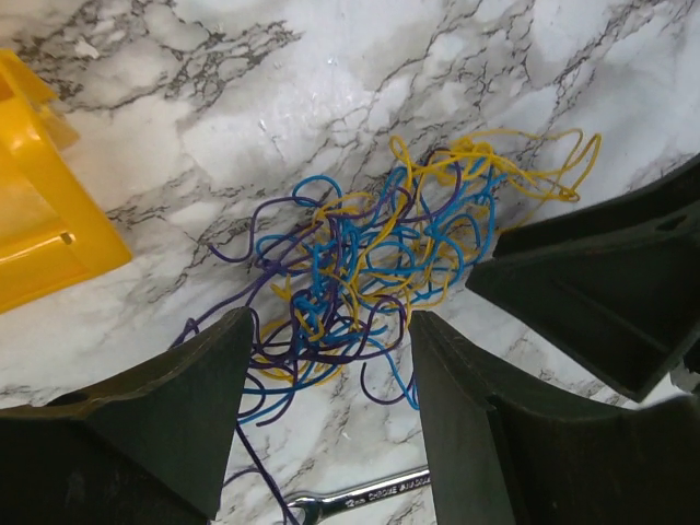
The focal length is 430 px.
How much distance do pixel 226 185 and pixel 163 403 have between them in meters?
0.142

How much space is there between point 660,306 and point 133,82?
8.99 inches

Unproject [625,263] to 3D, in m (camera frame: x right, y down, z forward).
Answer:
(0.101, -0.002, 0.158)

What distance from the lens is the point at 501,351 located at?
0.278 meters

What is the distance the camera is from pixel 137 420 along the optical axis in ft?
0.220

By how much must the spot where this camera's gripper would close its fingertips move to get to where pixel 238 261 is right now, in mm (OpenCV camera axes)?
(-49, -22, 59)

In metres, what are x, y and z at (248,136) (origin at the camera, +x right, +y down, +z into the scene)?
(-0.049, -0.062, 0.202)

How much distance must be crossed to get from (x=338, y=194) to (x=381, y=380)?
0.109 m

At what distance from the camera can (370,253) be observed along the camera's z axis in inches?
9.20

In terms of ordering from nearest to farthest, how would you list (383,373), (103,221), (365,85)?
(103,221)
(365,85)
(383,373)

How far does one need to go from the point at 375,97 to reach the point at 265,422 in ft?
0.590

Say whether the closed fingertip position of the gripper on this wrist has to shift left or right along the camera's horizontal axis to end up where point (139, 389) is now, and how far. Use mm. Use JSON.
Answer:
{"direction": "left", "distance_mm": 33}

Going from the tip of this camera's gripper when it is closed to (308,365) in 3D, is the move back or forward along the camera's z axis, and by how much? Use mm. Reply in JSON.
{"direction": "forward", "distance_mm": 75}

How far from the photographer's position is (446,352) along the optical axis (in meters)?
0.103

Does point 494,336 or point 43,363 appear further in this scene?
point 494,336

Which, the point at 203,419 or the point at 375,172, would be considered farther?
the point at 375,172

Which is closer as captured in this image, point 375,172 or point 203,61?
point 203,61

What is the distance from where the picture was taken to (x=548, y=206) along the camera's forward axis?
275 mm

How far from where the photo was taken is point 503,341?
278mm

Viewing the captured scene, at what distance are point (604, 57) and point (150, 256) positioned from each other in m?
0.297

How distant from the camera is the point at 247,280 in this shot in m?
0.212

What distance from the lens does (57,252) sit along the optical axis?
0.145m

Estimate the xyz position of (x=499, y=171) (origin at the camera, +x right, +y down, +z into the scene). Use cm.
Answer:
(8.8, -5.8, 25.7)

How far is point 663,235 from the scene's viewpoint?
14.3 cm

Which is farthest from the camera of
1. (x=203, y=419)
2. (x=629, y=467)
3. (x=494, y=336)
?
(x=494, y=336)

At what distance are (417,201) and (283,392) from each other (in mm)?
125

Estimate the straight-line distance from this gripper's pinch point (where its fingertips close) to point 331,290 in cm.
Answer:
7.4
